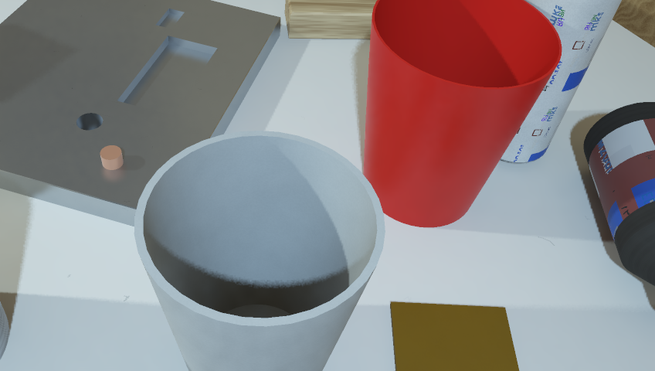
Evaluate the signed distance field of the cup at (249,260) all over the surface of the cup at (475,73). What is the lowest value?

roughly 6.3 centimeters

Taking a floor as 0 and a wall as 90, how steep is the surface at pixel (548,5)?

roughly 90°

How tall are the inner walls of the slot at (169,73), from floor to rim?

roughly 0.7 centimeters

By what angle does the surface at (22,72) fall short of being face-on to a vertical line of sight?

roughly 0°

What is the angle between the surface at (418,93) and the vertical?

roughly 5°

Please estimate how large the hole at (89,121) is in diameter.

roughly 1.5 centimeters

